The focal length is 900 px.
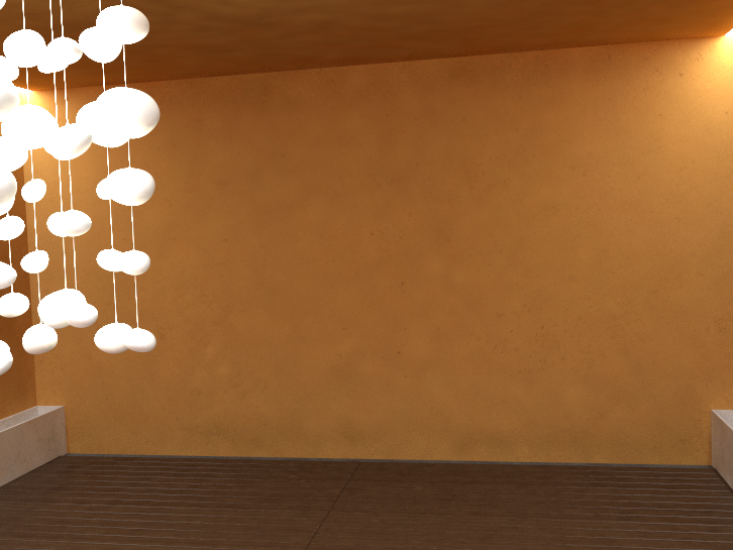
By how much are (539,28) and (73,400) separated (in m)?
4.63

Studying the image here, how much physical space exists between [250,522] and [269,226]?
2404 mm

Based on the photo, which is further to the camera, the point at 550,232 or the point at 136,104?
the point at 550,232

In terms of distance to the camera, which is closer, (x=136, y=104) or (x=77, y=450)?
(x=136, y=104)

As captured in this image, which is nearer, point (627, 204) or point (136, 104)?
point (136, 104)

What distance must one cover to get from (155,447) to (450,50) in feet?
12.6

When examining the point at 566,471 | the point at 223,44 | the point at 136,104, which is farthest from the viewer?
the point at 566,471

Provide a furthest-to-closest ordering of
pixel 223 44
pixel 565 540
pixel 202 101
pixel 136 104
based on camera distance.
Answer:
pixel 202 101 → pixel 223 44 → pixel 565 540 → pixel 136 104

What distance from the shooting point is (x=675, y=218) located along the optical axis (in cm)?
645

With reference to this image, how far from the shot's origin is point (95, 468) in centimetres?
676

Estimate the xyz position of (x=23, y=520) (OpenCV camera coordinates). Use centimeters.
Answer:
(-217, 156, 556)

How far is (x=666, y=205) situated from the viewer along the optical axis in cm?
645

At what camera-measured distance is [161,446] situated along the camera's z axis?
282 inches

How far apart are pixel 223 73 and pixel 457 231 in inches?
84.6

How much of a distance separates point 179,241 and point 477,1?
126 inches

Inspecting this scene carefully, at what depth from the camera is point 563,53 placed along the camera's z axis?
650cm

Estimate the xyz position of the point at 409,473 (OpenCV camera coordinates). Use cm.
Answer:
(30, 142, 642)

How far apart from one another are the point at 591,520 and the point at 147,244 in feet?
12.8

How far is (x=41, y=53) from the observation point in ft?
6.98

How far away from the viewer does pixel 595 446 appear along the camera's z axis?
663 centimetres

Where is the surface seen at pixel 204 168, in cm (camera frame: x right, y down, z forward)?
(-127, -84, 698)

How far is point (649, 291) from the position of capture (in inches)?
256

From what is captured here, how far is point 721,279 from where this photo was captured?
6423mm
